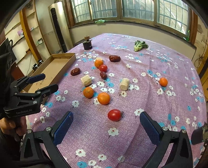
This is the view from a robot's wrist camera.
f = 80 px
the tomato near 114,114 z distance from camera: 17.6 centimeters
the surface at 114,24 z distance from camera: 106.2 centimeters
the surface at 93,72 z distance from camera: 31.4 centimeters
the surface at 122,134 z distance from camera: 16.5 centimeters
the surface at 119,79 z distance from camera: 27.4 centimeters
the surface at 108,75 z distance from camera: 29.5 centimeters
